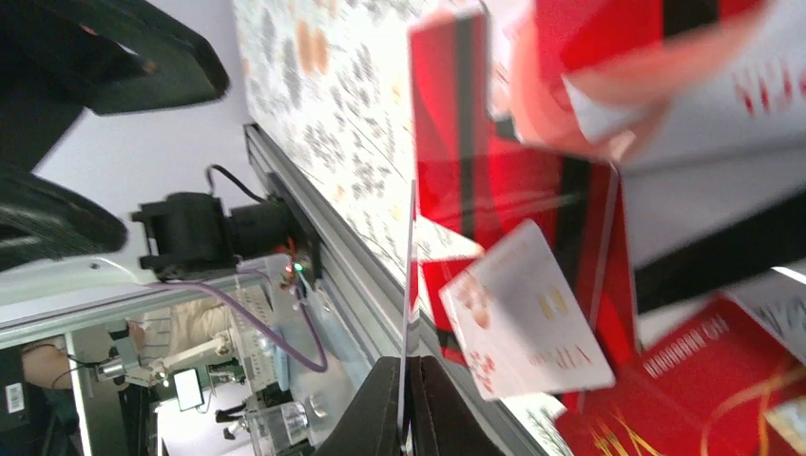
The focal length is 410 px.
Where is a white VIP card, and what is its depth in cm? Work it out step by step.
Position in the image: (525, 334)
Endpoints: (483, 257), (551, 392)
Size in the image = sqrt((551 - 483)^2 + (392 - 257)^2) = 151 px
Actual size ≈ 5.4 cm
Depth = focal length * actual size / size in the image = 410 * 5.4 / 151 = 14.7 cm
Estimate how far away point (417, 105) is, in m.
0.19
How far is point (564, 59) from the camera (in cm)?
11.1
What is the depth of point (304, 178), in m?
0.42
